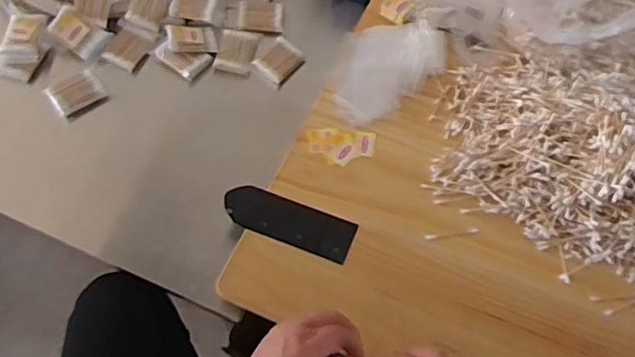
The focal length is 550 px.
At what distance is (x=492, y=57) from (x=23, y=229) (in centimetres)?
97.2

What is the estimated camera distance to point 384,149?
0.79 metres

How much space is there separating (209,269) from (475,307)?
368mm

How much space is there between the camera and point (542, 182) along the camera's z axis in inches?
28.47

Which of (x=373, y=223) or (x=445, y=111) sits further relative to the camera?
(x=445, y=111)

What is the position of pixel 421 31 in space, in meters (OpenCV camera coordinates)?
(0.159, -0.225, 0.849)

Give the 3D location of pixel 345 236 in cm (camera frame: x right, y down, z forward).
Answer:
(3.7, 7.6, 72.2)

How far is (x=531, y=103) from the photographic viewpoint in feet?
2.50

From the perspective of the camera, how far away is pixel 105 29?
862 mm

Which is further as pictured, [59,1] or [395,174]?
[59,1]

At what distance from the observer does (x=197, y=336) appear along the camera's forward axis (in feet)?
3.62

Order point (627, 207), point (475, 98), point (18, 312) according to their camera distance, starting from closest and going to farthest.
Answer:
point (627, 207), point (475, 98), point (18, 312)

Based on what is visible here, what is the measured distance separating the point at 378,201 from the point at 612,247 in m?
0.30

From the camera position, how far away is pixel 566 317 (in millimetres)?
692

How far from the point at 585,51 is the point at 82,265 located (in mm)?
1013

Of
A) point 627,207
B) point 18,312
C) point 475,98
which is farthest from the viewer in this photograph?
point 18,312

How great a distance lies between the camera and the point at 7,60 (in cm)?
82.9

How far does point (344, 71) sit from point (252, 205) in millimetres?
255

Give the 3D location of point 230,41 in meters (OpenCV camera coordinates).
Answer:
(-0.140, -0.222, 0.891)

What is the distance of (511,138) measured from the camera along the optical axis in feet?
2.45

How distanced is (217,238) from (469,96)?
42.5 centimetres

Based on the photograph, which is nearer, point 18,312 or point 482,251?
point 482,251

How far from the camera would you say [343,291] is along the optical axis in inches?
27.35
